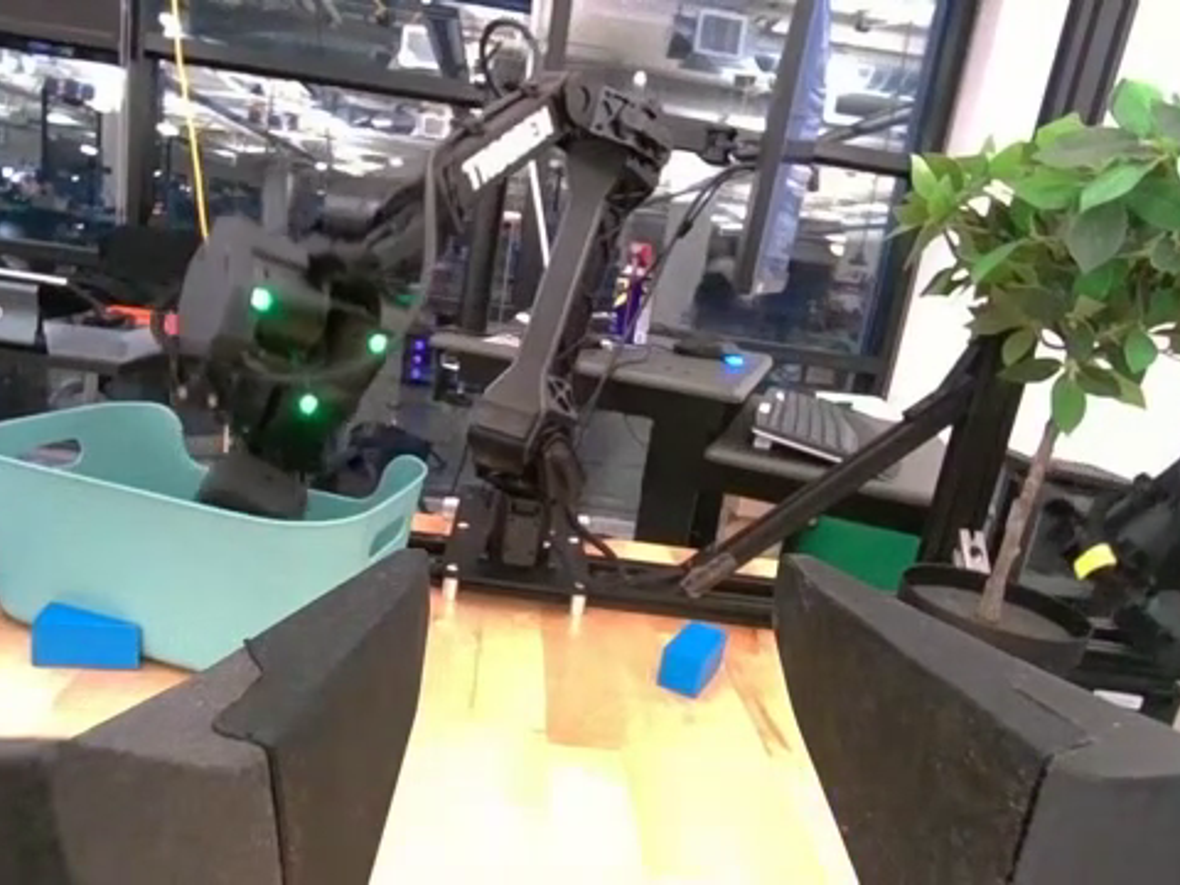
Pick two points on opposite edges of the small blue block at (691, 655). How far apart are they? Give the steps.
True size ~ 5.0 cm
Opposite edges: (680, 691), (702, 626)
Size in the image = sqrt((702 - 680)**2 + (691 - 626)**2) = 69 px
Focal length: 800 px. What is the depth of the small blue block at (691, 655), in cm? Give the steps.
Distance from the camera = focal length * true size / size in the image = 800 * 5.0 / 69 = 58.0 cm
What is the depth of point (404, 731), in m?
0.094
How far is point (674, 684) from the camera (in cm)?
55.7
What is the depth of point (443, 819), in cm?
39.6
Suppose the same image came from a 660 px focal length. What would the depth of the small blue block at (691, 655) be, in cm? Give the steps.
Distance from the camera = focal length * true size / size in the image = 660 * 5.0 / 69 = 47.8 cm
